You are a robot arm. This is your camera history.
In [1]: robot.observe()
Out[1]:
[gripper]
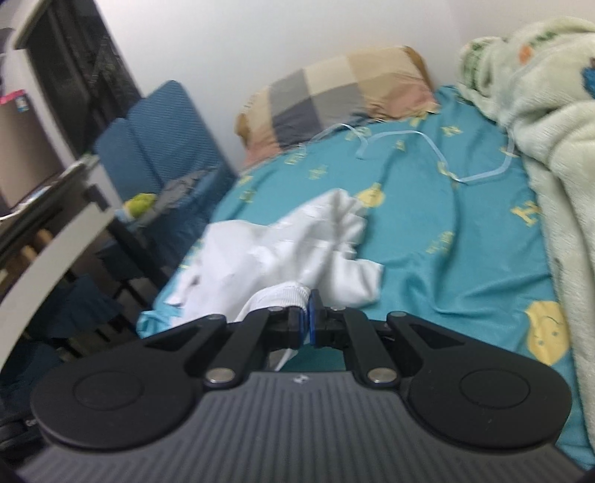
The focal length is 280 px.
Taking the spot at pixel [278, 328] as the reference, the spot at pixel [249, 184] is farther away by 0.71m.
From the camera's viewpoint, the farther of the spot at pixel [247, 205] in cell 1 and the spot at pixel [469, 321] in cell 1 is the spot at pixel [247, 205] in cell 1.
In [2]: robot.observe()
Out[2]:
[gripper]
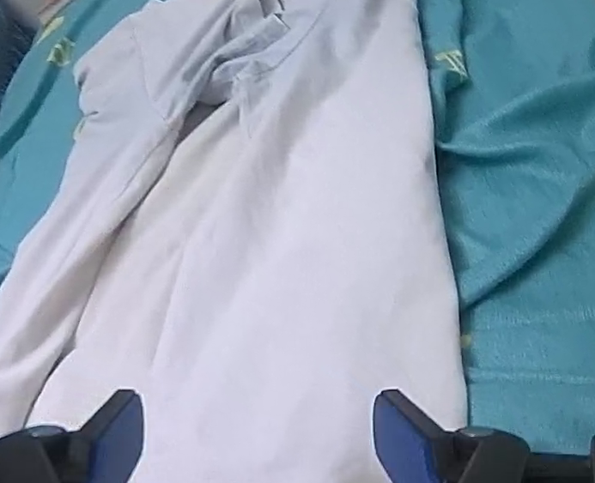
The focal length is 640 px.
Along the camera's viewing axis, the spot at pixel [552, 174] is 0.31m out.
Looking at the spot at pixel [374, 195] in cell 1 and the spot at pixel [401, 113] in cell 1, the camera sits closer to the spot at pixel [374, 195] in cell 1.
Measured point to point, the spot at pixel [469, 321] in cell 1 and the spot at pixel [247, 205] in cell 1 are 0.57m apart.
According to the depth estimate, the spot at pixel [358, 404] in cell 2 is 0.24m from the camera.
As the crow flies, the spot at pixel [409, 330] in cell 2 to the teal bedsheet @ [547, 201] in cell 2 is 0.10m.
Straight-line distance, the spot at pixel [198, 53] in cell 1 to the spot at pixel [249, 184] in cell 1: 0.80m.
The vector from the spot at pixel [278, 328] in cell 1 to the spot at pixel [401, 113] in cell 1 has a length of 0.84m.
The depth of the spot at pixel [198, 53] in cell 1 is 1.04m.
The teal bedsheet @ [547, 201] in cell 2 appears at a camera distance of 0.30m.
